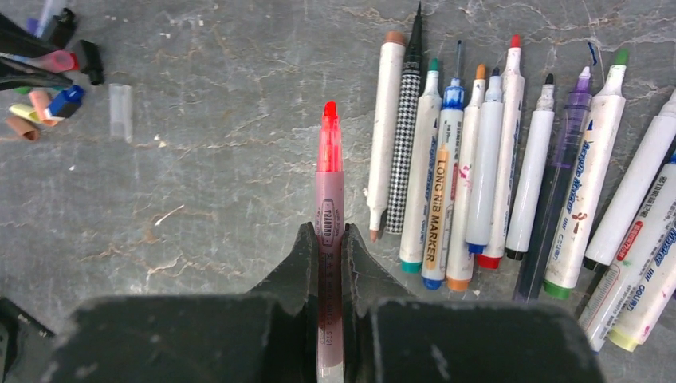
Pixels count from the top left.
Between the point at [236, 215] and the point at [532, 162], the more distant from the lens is the point at [236, 215].
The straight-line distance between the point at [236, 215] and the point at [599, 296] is 20.5 cm.
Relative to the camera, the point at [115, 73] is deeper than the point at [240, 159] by 4.1 cm.
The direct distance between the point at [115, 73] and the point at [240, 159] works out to 13.9 cm.
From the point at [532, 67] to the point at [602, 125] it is 4.1 cm.
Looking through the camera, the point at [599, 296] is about 15.2 cm away.
